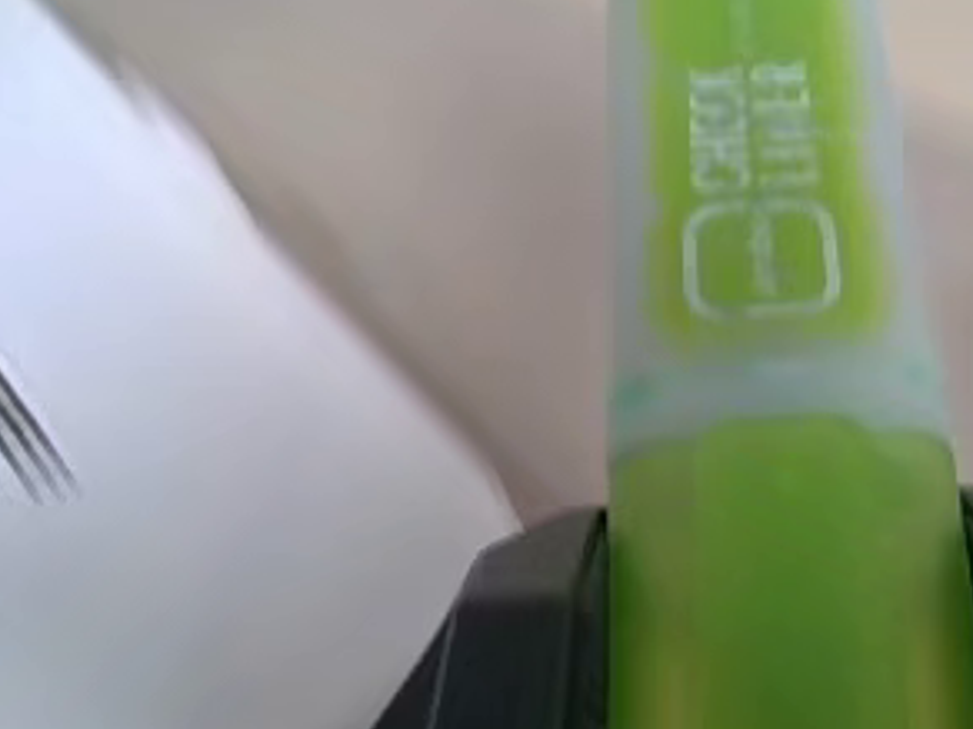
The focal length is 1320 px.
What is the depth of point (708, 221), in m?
0.100
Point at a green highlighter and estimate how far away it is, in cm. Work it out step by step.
Pixel: (788, 560)
Opposite edges: (614, 397), (944, 397)
Span in the image = 944 - 614 = 330 px
True span ≈ 2.3 cm
Depth = focal length × true span / span in the image = 1320 × 2.3 / 330 = 9.2 cm
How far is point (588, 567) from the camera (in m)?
0.085
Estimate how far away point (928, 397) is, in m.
0.092
